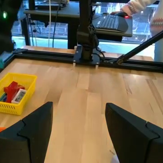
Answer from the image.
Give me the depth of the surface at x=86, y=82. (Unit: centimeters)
59.7 cm.

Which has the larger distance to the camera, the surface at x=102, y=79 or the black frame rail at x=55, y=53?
The black frame rail at x=55, y=53.

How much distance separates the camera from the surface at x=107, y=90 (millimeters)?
565 mm.

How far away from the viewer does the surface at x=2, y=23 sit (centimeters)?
30.5 cm.

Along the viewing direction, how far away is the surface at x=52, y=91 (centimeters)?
52.8 cm.

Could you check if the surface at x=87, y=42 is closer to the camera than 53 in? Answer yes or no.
Yes.

